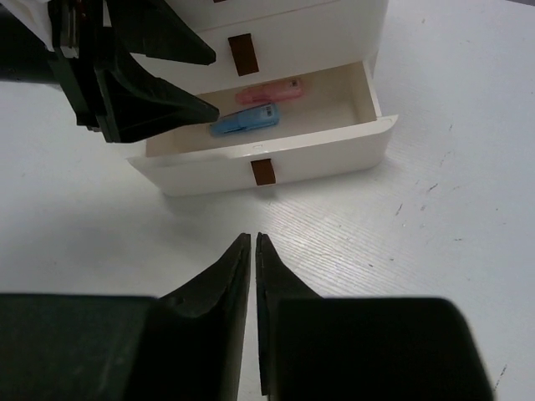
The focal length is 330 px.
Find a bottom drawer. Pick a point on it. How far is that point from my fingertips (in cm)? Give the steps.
Where the fingertips would meet: pixel (253, 242), depth ≈ 14.9 cm
Bottom drawer: pixel (331, 131), depth ≈ 30.9 cm
Forward = object depth - fingertip depth = 30.9 - 14.9 = 16.0 cm
Right of the fingertips ≈ 6.6 cm
Down from the fingertips ≈ -8.6 cm
Straight-line distance = sqrt(forward^2 + right^2 + down^2) = sqrt(16.0^2 + 6.6^2 + (-8.6)^2) = 19.3 cm
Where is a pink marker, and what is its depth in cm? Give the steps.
Position in the image: (279, 91)
Edge pixels: (236, 100), (302, 86)
Span in pixels = sqrt((302 - 236)^2 + (100 - 86)^2) = 67 px
Physical span ≈ 8.3 cm
Depth = focal length * physical span / span in pixels = 330 * 8.3 / 67 = 40.9 cm
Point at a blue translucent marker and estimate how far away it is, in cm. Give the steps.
Position in the image: (262, 116)
Edge pixels: (209, 127), (278, 112)
Span in pixels = sqrt((278 - 209)^2 + (127 - 112)^2) = 71 px
Physical span ≈ 8.7 cm
Depth = focal length * physical span / span in pixels = 330 * 8.7 / 71 = 40.4 cm
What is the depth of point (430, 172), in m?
0.36
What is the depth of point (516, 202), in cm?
33.4
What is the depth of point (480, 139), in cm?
36.2
